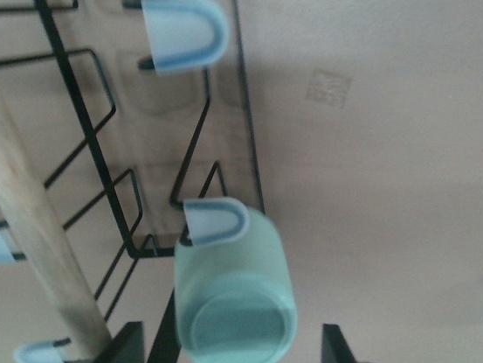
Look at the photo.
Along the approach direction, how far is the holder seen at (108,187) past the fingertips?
134 mm
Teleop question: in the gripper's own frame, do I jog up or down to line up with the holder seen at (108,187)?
up
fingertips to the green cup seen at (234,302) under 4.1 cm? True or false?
true
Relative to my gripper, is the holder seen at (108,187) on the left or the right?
left
